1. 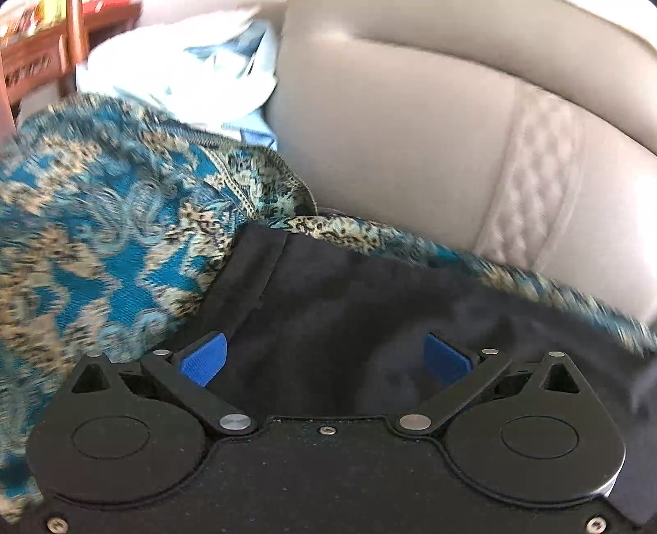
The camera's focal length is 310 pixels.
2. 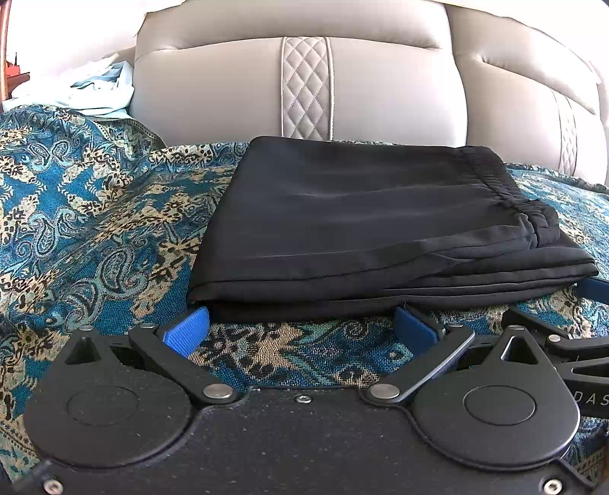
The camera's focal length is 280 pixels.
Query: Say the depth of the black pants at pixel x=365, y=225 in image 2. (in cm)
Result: 19.2 centimeters.
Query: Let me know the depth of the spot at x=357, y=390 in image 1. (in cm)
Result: 21.2 centimeters.
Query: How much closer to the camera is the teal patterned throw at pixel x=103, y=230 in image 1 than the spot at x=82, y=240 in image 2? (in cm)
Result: 3.6 centimeters.
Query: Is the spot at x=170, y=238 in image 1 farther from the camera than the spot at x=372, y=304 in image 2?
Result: Yes.
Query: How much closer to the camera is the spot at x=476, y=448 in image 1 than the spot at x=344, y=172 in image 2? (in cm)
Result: 23.0 centimeters.
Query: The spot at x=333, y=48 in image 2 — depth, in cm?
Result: 41.7 centimeters.
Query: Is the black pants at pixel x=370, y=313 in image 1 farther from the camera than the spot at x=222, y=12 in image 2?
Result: No.
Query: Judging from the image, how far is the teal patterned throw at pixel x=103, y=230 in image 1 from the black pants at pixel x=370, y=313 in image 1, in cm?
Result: 24.2 centimeters.
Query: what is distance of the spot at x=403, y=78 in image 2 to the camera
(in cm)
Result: 43.2 centimeters.
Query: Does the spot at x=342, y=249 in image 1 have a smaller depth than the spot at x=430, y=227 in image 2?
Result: No.
